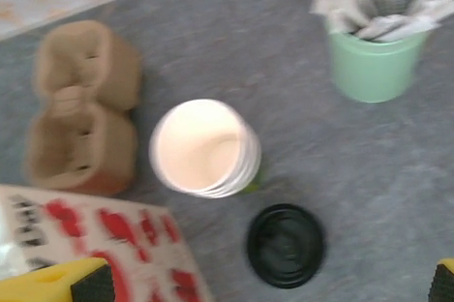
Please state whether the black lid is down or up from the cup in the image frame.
down
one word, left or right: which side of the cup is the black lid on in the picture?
right
